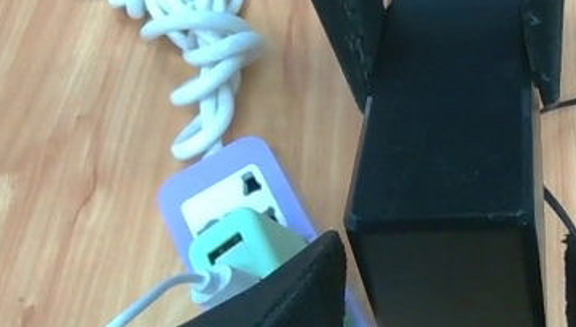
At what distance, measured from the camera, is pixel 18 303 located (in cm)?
32.9

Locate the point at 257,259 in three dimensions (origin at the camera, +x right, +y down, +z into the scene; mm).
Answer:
(-8, 28, 213)

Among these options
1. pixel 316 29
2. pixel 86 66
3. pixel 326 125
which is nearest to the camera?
pixel 326 125

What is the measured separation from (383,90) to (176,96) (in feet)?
0.68

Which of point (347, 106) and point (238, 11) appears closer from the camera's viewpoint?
point (347, 106)

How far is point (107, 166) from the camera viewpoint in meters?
0.35

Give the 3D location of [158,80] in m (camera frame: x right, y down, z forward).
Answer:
(-0.061, -0.041, 0.365)

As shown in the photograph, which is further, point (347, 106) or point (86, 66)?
point (86, 66)

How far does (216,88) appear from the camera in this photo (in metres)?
0.32

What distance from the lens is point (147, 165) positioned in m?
0.34

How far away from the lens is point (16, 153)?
0.37 m

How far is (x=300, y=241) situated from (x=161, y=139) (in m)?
0.13

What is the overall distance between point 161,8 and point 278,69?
62mm

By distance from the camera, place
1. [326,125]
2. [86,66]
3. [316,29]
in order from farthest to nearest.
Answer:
[86,66] > [316,29] > [326,125]

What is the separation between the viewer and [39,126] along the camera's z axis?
37.3 centimetres

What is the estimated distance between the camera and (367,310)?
0.851ft

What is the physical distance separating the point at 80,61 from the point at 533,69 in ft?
1.01

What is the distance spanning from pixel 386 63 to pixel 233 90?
0.683 ft

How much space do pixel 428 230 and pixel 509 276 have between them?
0.02m

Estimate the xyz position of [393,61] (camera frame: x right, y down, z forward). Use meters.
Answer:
(0.020, -0.019, 0.126)

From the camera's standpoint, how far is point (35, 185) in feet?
1.17

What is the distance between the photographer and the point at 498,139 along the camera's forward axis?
0.11 m
